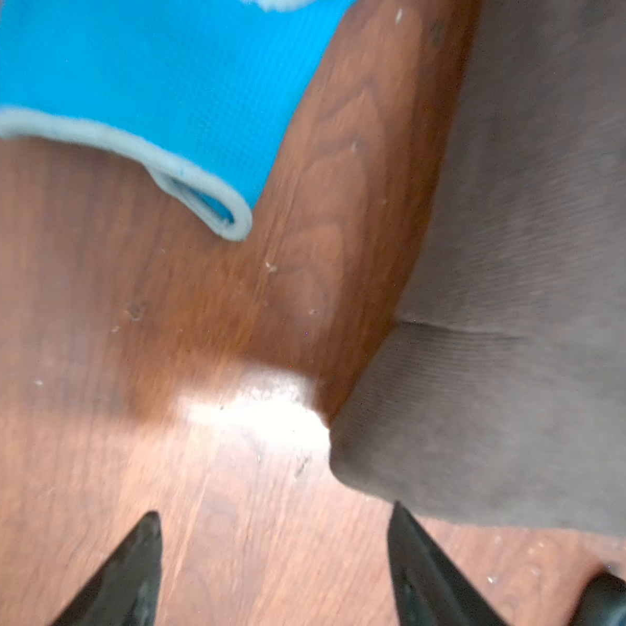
how far sideways is the glove at (153,98) from the tool tip
Use metres.

left 0.030

Robot, how far forward along the approach axis is the glove at (153,98) from your fingertips, in metres? Number only.

0.036

Q: Based on the wrist camera image, which vertical direction must the end effector shift to point directly at the glove at (153,98)?

up

